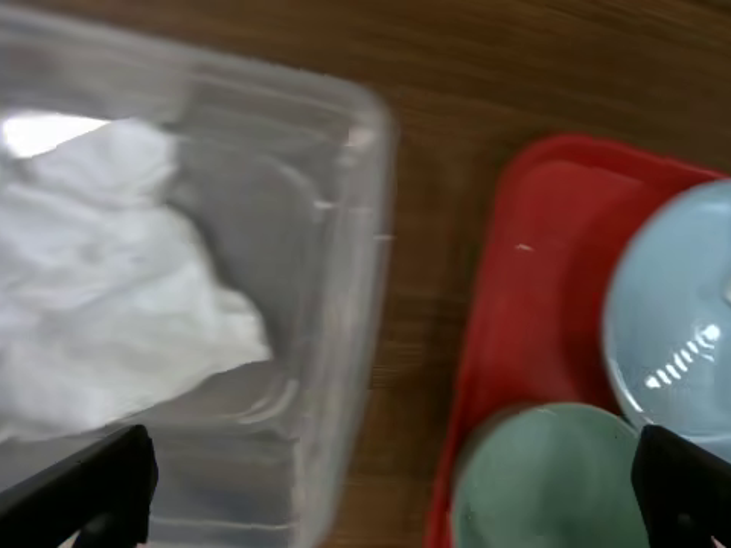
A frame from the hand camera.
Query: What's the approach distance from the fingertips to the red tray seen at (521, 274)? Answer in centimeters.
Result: About 20.4 cm, forward only.
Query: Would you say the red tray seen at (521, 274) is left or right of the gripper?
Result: Right, no doubt.
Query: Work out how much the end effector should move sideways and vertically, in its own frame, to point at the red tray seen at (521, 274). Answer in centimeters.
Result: You'd move 7.6 cm right and 6.2 cm down.
